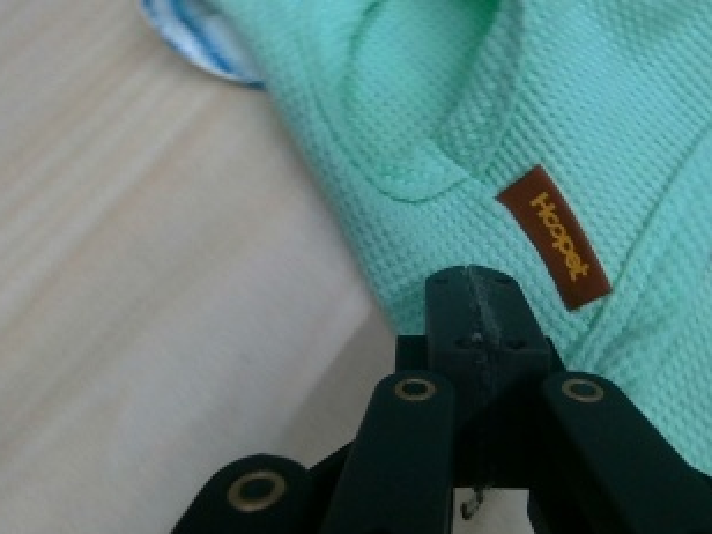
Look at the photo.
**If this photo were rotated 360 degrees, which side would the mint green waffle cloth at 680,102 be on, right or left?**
right

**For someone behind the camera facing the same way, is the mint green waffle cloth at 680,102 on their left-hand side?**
no

